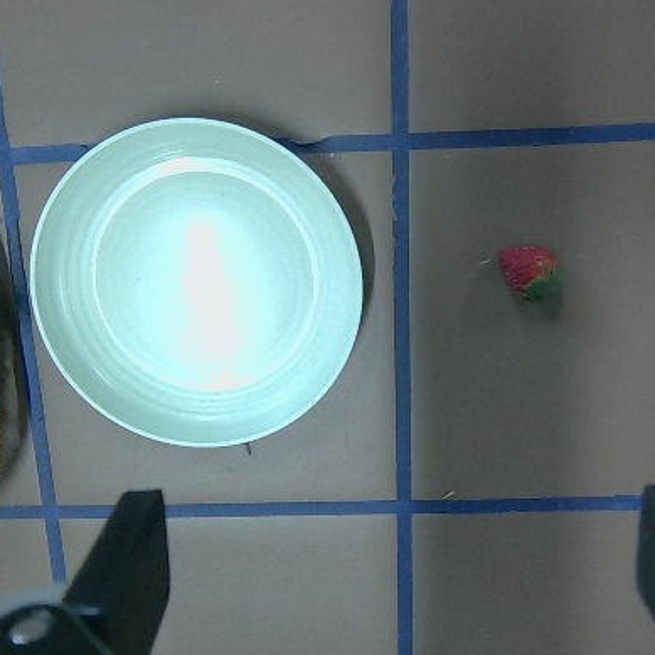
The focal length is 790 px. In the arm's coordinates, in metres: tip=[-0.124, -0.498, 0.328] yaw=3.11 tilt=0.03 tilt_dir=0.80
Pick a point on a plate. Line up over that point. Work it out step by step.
Plate: pixel (194, 268)
Going straight down, the gripper lands at: (387, 253)
Error right in the image ≈ -0.117 m
Error up in the image ≈ -0.006 m
Image right, in the arm's axes = (cos(yaw), sin(yaw)) = (cos(3.11), sin(3.11)) = (-1.000, 0.032)
Image up, in the arm's axes = (-sin(yaw), cos(yaw)) = (-0.032, -1.000)
Move = error right × image right + error up × image up = -0.117 × (-1.000, 0.032) + (-0.006) × (-0.032, -1.000) = (0.117, 0.002) m
Target = tip + move = (-0.124, -0.498) + (0.117, 0.002) = (-0.007, -0.496) m
Length of the move = √(0.117² + 0.002²) = 0.117 m
Lined up before moving (within 0.02 m)? 0.117 ≥ 0.02, so no
